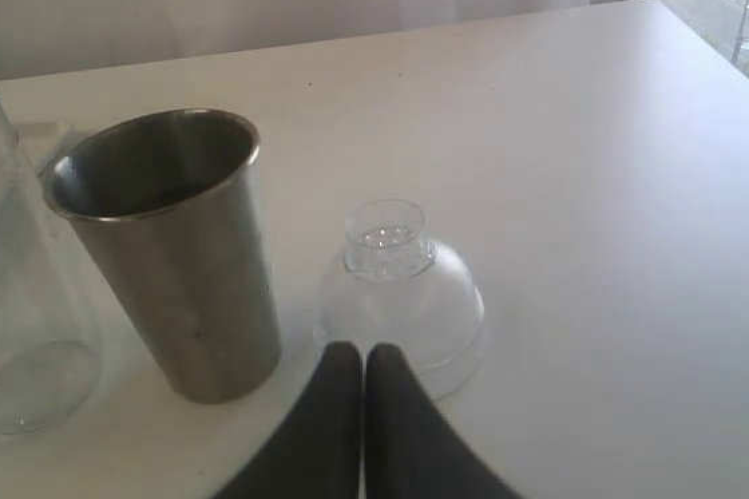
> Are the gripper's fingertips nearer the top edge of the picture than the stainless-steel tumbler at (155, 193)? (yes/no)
no
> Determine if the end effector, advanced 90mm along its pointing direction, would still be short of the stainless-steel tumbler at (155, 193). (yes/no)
yes
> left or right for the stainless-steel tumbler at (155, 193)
left
